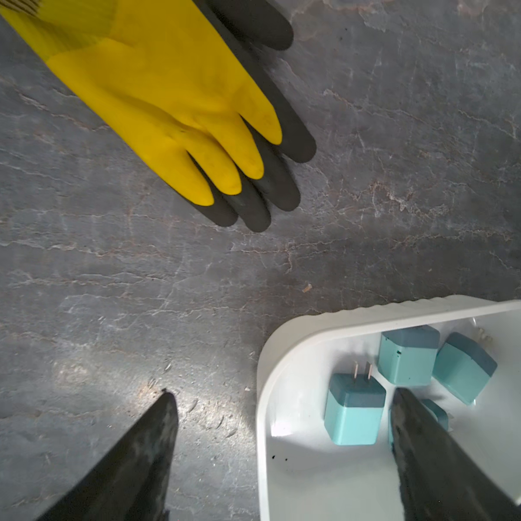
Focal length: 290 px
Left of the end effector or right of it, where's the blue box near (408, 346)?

right

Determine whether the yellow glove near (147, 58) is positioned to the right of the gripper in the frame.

no

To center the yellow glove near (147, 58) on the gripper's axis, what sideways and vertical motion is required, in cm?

7.9 cm left, 10.7 cm up

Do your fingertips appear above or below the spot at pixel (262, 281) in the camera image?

below

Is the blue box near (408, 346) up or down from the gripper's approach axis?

down

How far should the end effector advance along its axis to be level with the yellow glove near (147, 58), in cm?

14.2 cm

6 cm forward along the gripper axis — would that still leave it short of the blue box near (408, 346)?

yes

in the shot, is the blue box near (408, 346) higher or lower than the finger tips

higher

